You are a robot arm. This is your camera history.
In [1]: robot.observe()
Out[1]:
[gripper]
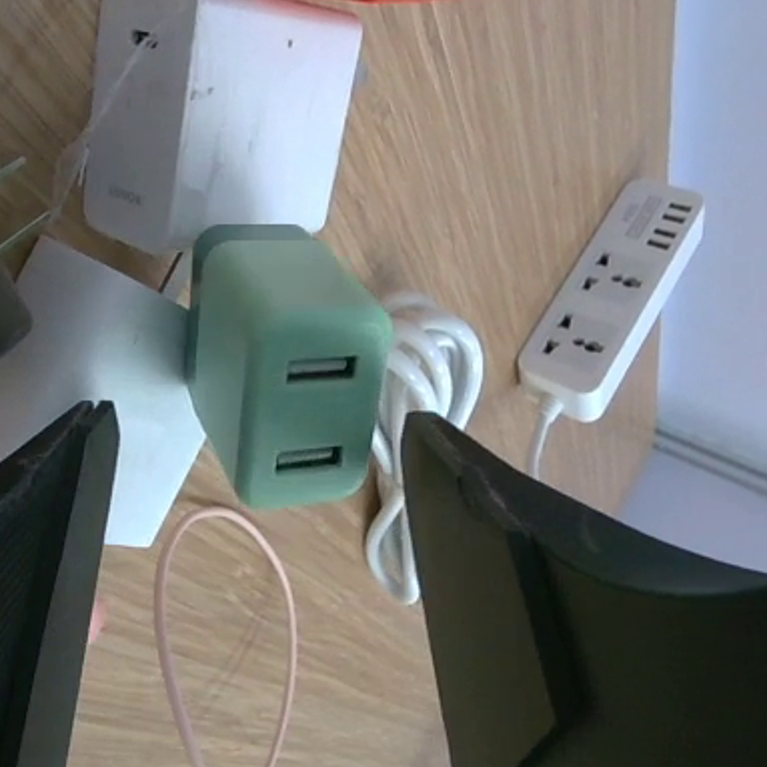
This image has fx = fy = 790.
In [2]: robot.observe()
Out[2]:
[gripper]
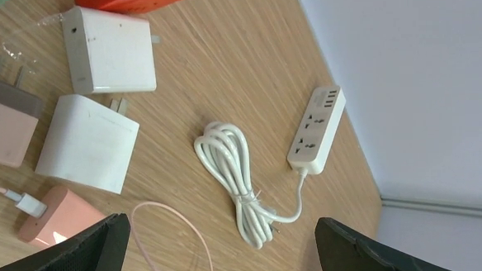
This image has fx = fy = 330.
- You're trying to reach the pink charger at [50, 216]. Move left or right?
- left
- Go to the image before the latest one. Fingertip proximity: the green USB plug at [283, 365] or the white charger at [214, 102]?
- the green USB plug
